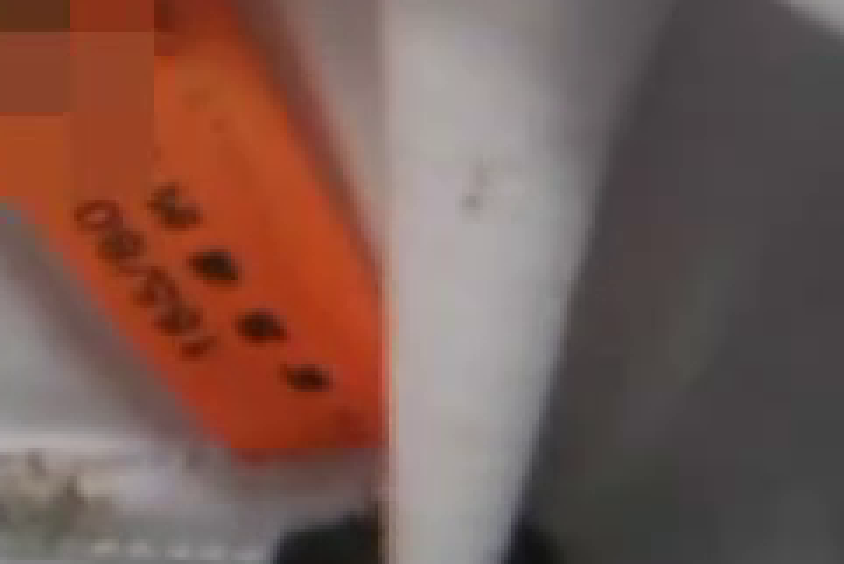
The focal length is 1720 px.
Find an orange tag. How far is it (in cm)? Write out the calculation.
Pixel: (68, 19)
Endpoints: (33, 219), (266, 64)
Size in pixels = √((266 - 33)² + (219 - 64)²) = 280 px
True size ≈ 1.8 cm
Depth = focal length · true size / size in pixels = 1720 · 1.8 / 280 = 11.1 cm
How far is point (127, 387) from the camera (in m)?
0.121
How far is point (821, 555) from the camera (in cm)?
11.9
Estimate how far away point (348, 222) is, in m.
0.109
